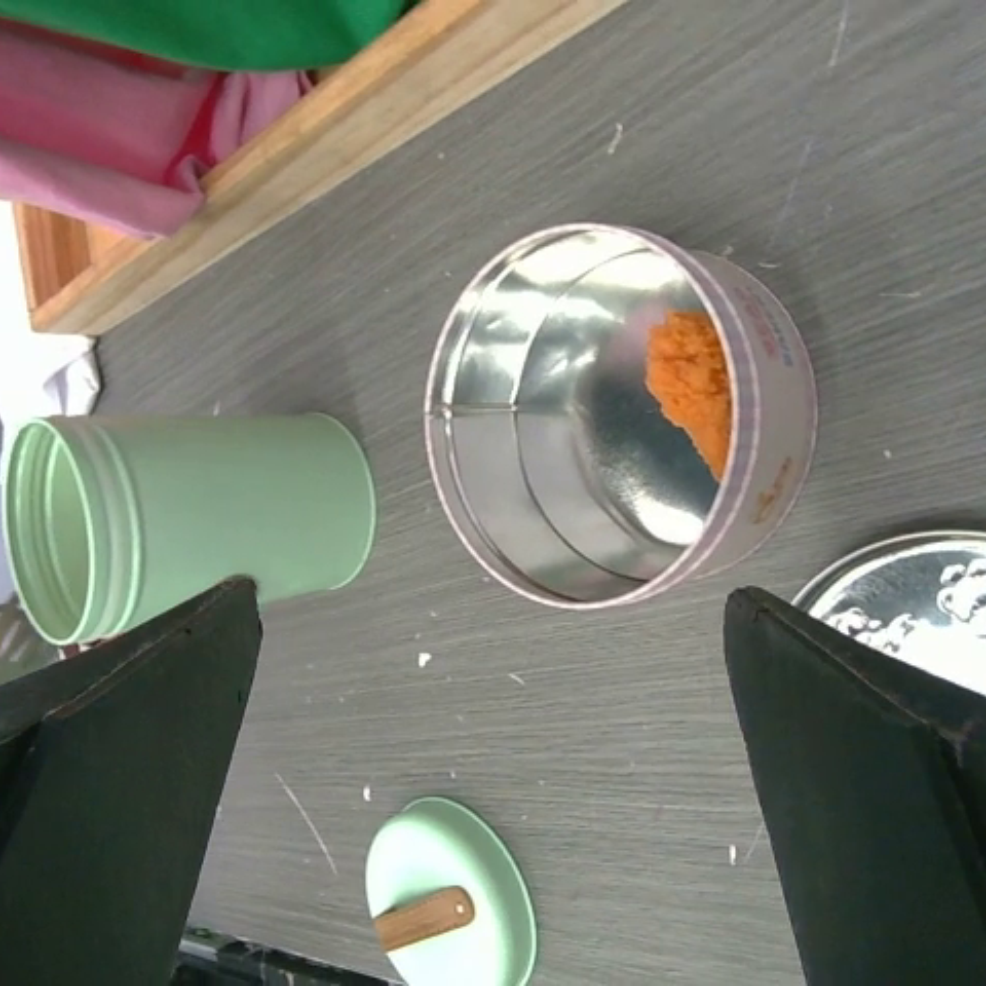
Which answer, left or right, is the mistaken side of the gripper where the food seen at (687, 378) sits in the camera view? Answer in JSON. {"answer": "left"}
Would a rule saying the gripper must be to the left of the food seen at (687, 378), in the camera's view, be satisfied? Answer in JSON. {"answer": "yes"}
